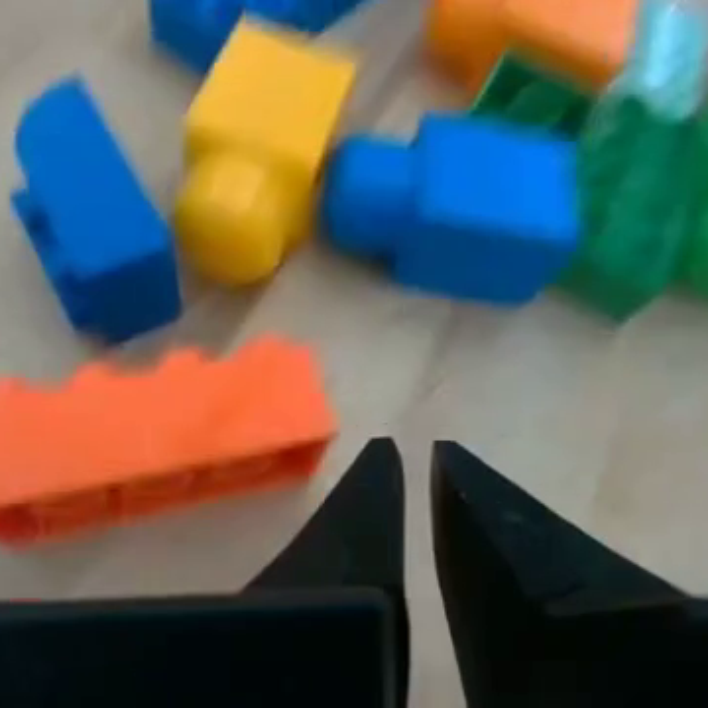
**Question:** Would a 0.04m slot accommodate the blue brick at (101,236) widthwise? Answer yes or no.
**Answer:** yes

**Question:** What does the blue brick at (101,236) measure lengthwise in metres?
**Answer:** about 0.053m

